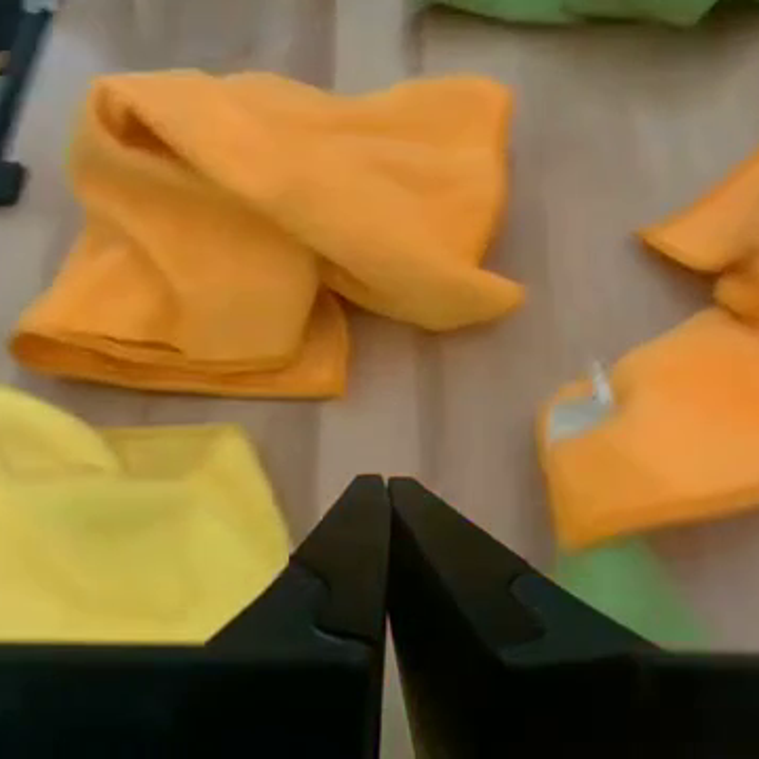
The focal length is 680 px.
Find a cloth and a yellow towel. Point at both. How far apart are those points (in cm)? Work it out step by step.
Cloth: pixel (283, 199), depth ≈ 22.7 cm
Yellow towel: pixel (43, 528), depth ≈ 19.5 cm
Difference in the image plane ≈ 12.3 cm
Depth difference = 22.7 − 19.5 = 3.2 cm
Straight-line distance = √(difference in the image plane² + depth difference²) = √(12.3² + 3.2²) = 12.7 cm
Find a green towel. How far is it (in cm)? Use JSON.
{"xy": [610, 576], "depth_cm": 21.5}
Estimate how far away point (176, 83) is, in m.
0.231
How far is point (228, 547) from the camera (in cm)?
20.8
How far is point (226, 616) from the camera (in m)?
0.198
